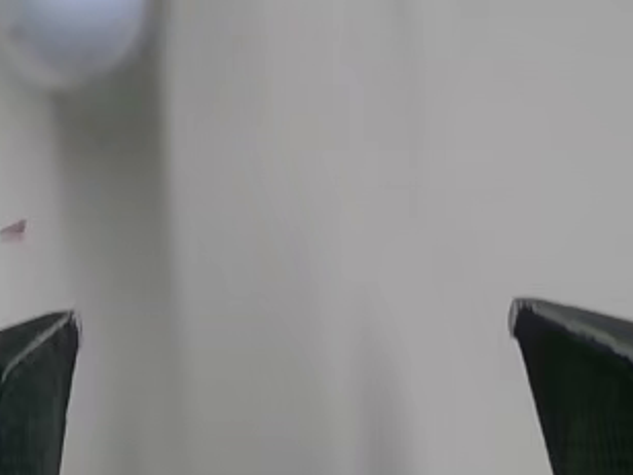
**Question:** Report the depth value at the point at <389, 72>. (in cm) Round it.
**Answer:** About 24 centimeters

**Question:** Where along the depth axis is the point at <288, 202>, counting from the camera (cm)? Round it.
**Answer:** About 22 centimeters

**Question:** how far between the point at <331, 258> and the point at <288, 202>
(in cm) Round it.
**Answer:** About 2 centimeters

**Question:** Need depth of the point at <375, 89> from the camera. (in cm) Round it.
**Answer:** About 24 centimeters

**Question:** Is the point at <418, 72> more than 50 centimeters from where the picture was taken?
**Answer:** No

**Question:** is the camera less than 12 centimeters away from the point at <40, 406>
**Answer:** Yes

